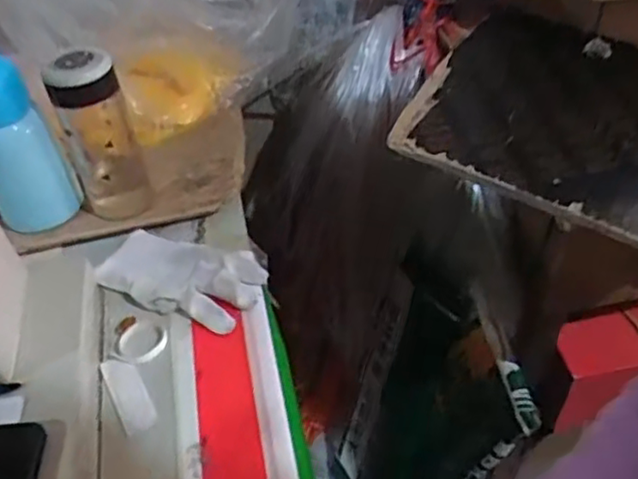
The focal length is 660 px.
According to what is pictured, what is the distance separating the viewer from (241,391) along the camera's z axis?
561 mm

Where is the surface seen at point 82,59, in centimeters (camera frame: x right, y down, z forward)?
(-21.9, -16.7, 60.8)

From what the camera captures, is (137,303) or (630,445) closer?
(630,445)

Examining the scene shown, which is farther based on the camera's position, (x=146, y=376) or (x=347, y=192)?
(x=347, y=192)

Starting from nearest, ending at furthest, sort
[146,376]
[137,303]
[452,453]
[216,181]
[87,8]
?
[146,376], [137,303], [216,181], [87,8], [452,453]

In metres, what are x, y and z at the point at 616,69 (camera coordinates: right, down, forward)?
(0.352, -0.201, 0.775)

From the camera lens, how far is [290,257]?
1263mm

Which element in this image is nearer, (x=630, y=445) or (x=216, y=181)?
(x=630, y=445)

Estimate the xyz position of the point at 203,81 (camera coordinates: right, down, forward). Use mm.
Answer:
(-139, -189, 789)

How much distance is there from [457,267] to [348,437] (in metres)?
0.42

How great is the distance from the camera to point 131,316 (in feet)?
2.03

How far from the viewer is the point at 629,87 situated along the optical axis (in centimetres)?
75.5

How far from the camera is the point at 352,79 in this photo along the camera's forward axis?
94.3cm

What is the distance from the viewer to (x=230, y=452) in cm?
52.1

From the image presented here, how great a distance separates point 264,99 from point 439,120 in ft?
1.33

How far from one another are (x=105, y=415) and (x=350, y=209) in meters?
0.61

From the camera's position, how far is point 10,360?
513 mm

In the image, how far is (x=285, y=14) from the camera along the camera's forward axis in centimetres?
94.9

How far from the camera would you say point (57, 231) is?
0.70m

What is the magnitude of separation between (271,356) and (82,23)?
560 mm

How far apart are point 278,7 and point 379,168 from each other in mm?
273

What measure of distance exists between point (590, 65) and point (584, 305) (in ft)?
0.95

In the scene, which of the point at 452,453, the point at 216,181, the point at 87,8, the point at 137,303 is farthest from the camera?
the point at 452,453
